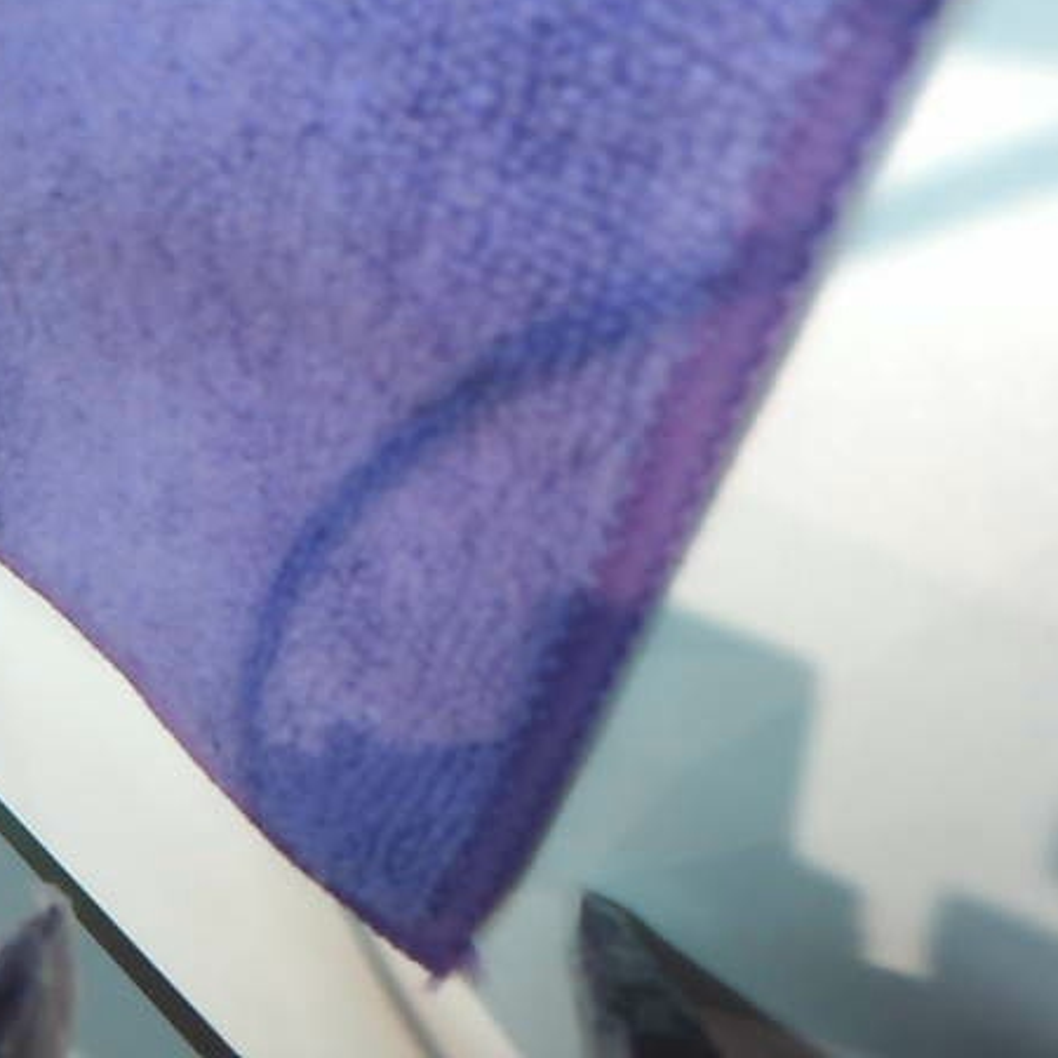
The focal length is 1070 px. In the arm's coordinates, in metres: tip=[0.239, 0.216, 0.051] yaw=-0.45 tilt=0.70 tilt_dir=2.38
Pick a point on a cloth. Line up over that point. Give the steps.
Cloth: at (311, 292)
Spot straight below the gripper: (445, 819)
Error right in the picture ≈ -0.013 m
Error up in the picture ≈ 0.052 m
Picture right, in the arm's axes = (cos(yaw), sin(yaw)) = (cos(-0.45), sin(-0.45)) = (0.900, -0.435)
Picture up, in the arm's axes = (-sin(yaw), cos(yaw)) = (0.435, 0.900)
Move = error right * picture right + error up * picture up = -0.013 * (0.900, -0.435) + 0.052 * (0.435, 0.900) = (0.011, 0.052) m
Goal = tip + move = (0.239, 0.216) + (0.011, 0.052) = (0.250, 0.268) m
Distance to move = sqrt(0.011^2 + 0.052^2) = 0.053 m
Lined up to begin with (within 0.02 m)? 0.053 >= 0.02, so no
